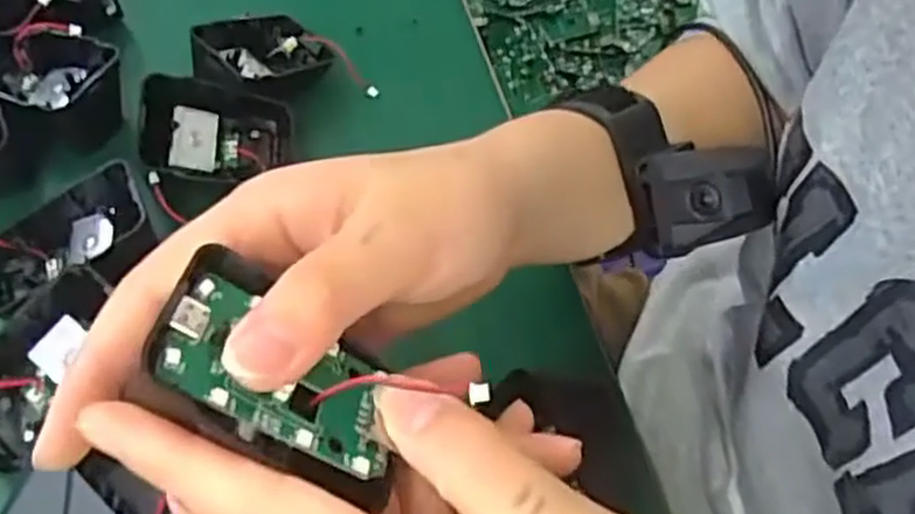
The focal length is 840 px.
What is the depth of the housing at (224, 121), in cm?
37.6
